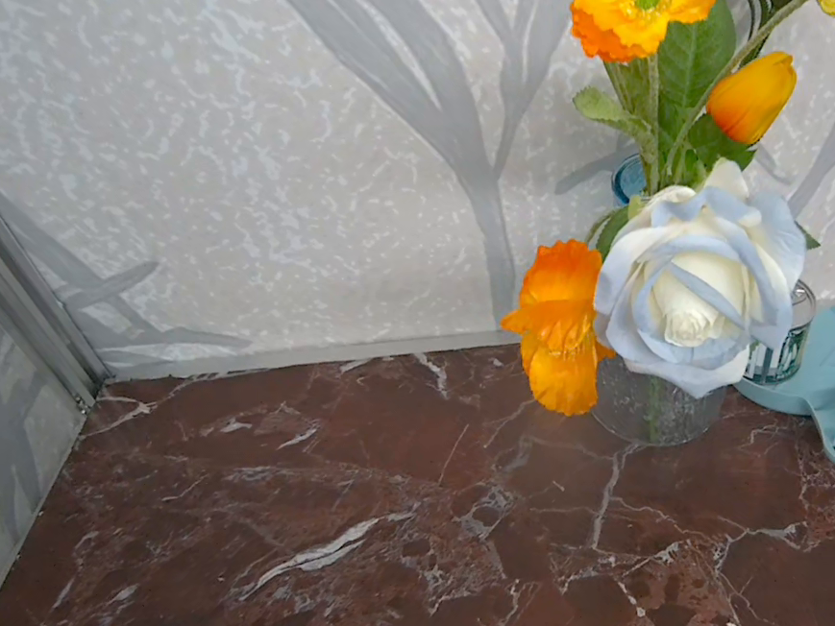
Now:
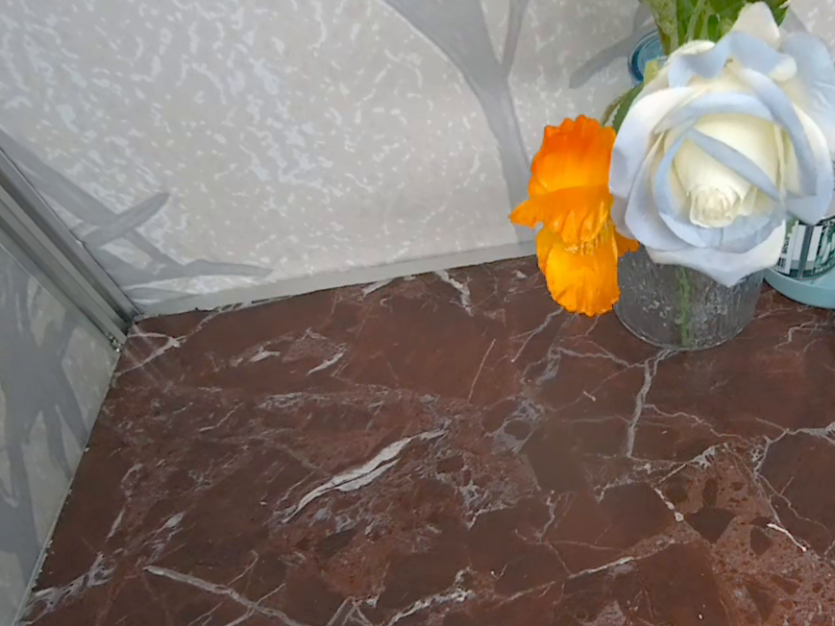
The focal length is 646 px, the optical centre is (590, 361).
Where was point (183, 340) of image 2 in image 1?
[153, 406]
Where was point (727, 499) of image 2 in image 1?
[688, 596]
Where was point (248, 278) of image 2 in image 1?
[225, 348]
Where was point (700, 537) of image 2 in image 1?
out of view
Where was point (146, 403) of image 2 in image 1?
[109, 469]
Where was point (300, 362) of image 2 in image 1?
[271, 435]
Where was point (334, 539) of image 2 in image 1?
[292, 620]
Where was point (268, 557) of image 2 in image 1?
out of view
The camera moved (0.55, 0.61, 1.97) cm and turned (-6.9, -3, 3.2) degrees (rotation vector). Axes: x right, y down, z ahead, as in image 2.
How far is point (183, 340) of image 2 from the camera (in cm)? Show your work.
In image 1: (153, 406)
Lens distortion: small
Without the rotation = (153, 406) rotated by (6.9, 3, -3.2) degrees = (203, 350)
Shift in x = 203 - 183 = 20 px
Pixels from centre = 203 - 590 = -387 px
Depth = (focal length * move right - pixels from centre * move ahead) / shift = (646 * 0.55 - (-387) * 1.97) / 20 = (355.3 - (-762.39)) / 20 = 1117.69 / 20 = 55.9 cm
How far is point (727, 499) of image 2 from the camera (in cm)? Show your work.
In image 1: (688, 596)
Lens distortion: small, but non-square pixels can throw off triangulation
Depth ~ 43.6 cm
